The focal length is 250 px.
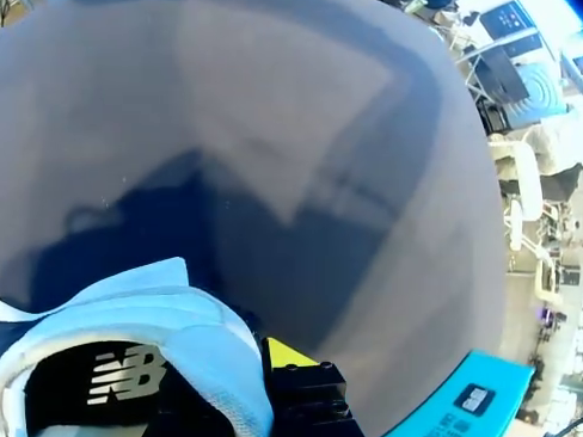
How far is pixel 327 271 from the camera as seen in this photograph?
199mm

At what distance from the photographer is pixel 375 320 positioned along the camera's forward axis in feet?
0.717

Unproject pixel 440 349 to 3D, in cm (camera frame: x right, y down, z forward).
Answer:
(21.5, 17.0, 27.2)

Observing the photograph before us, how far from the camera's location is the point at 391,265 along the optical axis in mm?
231

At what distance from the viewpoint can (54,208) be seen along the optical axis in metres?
0.115

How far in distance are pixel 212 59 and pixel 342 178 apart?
0.151 m

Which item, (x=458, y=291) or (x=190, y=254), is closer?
(x=190, y=254)

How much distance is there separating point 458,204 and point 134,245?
382 mm

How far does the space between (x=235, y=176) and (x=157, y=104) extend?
0.271 feet

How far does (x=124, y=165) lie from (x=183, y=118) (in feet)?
0.177

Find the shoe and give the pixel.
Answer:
(142, 315)

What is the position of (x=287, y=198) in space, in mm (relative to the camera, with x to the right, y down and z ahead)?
(-3, -15, 189)

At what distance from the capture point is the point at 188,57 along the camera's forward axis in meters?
0.167

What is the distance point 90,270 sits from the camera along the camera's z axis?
0.406ft

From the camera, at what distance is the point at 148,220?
146mm

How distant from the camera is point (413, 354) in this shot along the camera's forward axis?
0.245 meters

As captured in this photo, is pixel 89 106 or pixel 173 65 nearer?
pixel 89 106

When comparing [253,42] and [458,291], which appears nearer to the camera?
[253,42]
